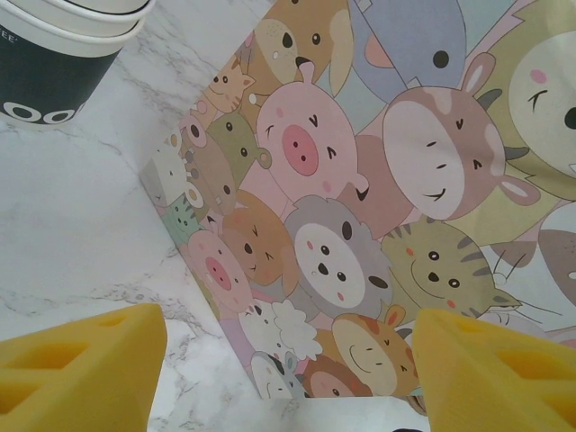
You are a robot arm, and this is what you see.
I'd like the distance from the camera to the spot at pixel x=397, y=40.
132 millimetres.

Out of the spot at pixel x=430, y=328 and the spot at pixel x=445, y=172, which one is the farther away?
The spot at pixel x=445, y=172.

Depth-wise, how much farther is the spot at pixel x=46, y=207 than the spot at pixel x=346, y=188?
66 millimetres.

